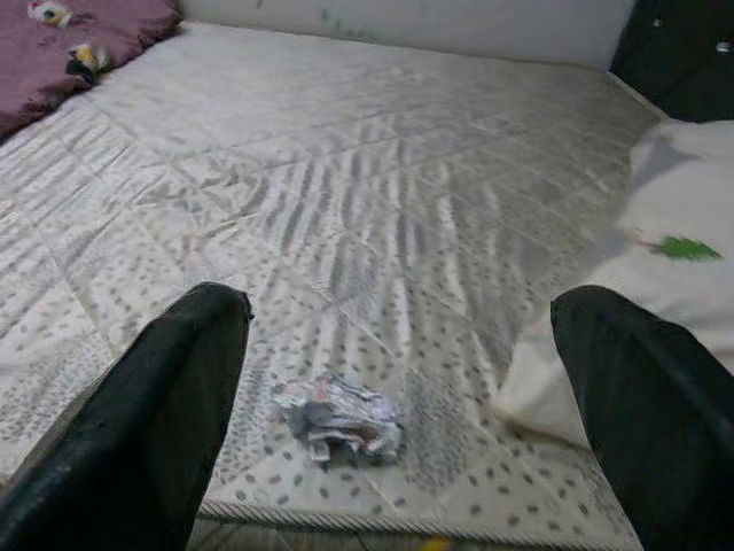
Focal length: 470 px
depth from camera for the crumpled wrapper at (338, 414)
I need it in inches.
13.5 in, roughly.
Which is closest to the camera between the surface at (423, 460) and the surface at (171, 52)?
Should be the surface at (423, 460).
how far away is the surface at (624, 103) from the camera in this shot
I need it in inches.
It's about 43.8 in away.
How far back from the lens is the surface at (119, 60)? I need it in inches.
The camera is 38.4 in from the surface at (119, 60).
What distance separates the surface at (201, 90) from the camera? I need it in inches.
It's about 36.0 in away.
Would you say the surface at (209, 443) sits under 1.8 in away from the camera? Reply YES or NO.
NO
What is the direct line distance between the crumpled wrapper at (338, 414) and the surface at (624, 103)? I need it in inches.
That's roughly 44.4 in.
